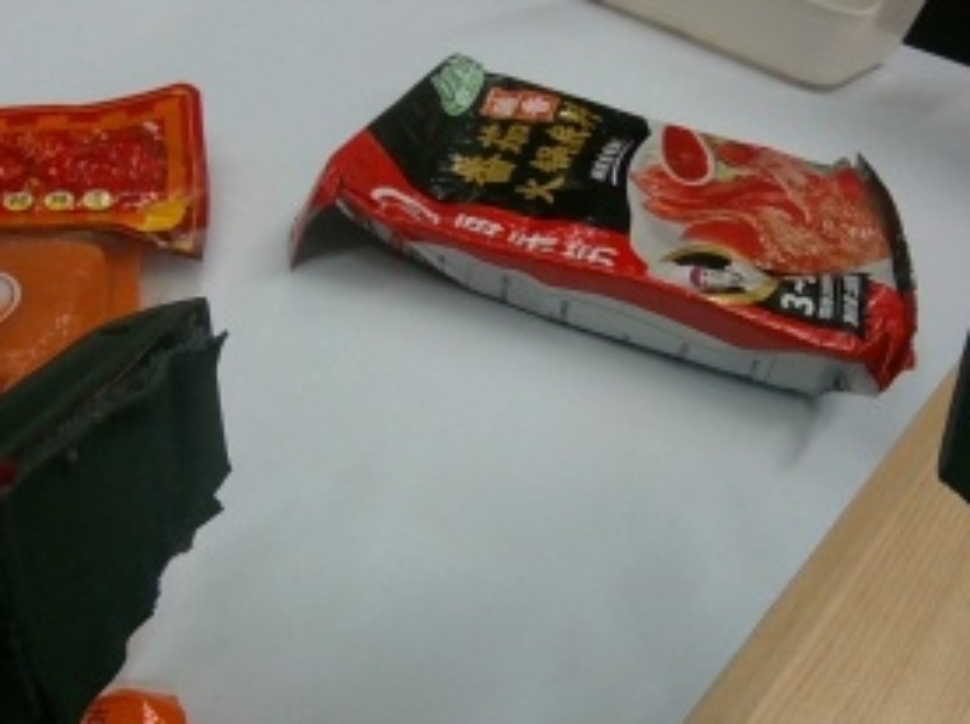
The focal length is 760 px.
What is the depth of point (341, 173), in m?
0.248
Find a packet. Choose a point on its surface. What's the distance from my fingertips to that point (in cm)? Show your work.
Where the fingertips would meet: pixel (576, 359), depth ~ 11.4 cm
Packet: pixel (684, 243), depth ~ 25.7 cm
Forward = object depth - fingertip depth = 25.7 - 11.4 = 14.3 cm
Right of the fingertips ~ 4.9 cm
Down from the fingertips ~ -3.0 cm
Distance = sqrt(forward**2 + right**2 + down**2) = sqrt(14.3**2 + 4.9**2 + (-3.0)**2) = 15.4 cm
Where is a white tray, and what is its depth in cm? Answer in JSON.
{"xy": [775, 1], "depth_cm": 45.7}
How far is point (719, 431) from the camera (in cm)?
22.8
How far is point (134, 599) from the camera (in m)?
0.073
